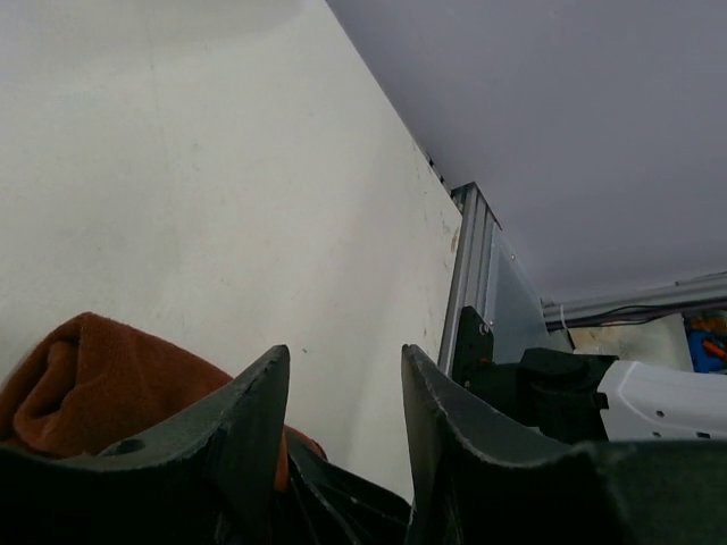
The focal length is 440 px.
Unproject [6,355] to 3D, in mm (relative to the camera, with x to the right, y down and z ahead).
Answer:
(-143, 31, 172)

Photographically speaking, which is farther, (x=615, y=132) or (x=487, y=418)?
(x=615, y=132)

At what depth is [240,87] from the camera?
305 millimetres

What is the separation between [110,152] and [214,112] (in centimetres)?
8.0

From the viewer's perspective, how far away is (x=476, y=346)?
19.70 inches

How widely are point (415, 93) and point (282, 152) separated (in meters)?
0.27

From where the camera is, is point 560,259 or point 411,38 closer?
point 411,38

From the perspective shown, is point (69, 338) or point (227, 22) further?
point (227, 22)

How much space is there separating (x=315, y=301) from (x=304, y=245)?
4.1 cm

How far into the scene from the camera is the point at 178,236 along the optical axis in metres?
0.24

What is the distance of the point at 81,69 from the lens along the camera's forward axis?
0.22 metres

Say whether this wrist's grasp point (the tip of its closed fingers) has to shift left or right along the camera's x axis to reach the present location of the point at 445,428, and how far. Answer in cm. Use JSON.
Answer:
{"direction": "right", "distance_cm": 2.1}

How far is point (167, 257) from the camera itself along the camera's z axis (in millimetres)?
236

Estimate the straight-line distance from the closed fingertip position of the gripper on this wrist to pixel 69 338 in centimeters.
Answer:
10.3

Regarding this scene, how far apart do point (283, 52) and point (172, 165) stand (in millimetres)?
161

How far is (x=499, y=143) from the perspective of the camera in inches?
22.22

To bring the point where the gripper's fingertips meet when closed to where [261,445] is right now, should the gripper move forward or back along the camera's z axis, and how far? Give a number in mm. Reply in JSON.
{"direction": "back", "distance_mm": 49}

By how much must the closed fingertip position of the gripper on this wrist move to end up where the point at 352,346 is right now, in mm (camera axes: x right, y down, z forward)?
(-6, 31, 198)

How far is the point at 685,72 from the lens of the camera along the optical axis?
17.70 inches

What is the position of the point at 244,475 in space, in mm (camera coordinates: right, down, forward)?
(-24, 39, 85)

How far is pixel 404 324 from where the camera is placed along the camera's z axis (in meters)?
0.41

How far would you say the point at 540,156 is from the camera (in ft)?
1.85

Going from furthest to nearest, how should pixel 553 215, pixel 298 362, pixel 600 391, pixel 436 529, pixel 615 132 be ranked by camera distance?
pixel 553 215 → pixel 615 132 → pixel 600 391 → pixel 298 362 → pixel 436 529

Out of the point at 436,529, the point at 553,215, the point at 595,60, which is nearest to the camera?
the point at 436,529

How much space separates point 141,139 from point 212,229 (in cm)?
6.1

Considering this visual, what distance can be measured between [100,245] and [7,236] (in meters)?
0.04

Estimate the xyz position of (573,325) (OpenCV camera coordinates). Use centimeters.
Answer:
(35.0, 8.5, 76.2)
